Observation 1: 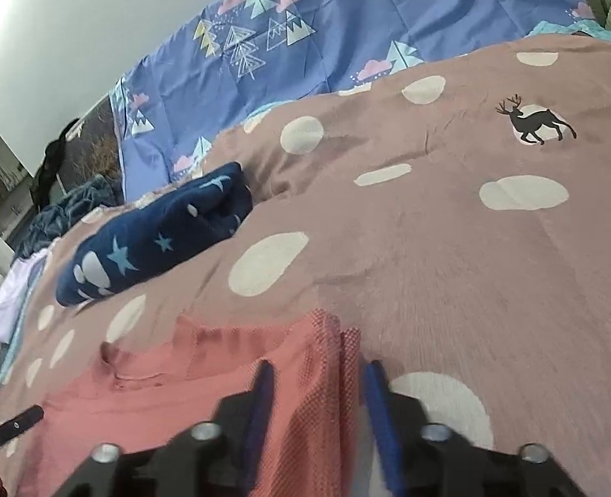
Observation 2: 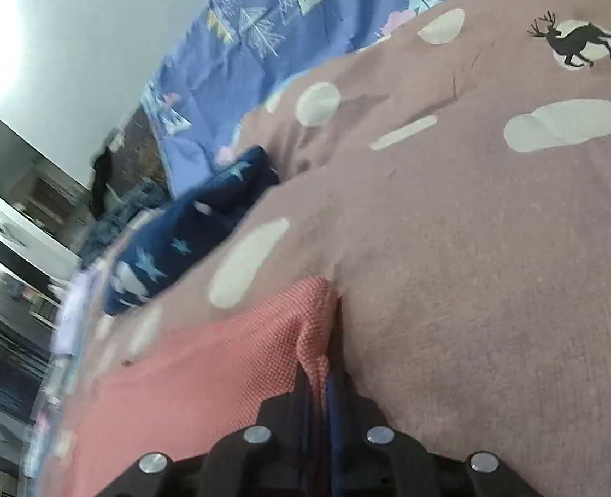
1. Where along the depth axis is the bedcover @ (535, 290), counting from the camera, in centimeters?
Depth: 7.1 cm.
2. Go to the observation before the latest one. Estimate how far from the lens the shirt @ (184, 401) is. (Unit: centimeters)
I'd say 18.0 cm.
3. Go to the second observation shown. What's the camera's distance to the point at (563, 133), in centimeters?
About 10.4 cm from the camera.
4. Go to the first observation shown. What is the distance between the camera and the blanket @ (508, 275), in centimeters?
14.0 cm or so.
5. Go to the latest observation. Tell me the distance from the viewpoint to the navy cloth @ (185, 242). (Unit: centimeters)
The depth is 37.8 cm.
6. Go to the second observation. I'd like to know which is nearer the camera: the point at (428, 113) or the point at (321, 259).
It looks like the point at (321, 259) is nearer.
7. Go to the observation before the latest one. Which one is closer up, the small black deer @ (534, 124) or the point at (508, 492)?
The point at (508, 492) sits closer.
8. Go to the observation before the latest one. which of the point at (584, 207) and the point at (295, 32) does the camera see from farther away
The farther one is the point at (295, 32).
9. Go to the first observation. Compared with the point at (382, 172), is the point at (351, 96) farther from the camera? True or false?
True.
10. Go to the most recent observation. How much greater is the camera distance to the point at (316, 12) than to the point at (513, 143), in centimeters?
54.3 cm.
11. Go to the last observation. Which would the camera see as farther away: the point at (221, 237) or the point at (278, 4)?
The point at (278, 4), I'd say.
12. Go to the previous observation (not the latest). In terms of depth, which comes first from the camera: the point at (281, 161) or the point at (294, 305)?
Should be the point at (294, 305).
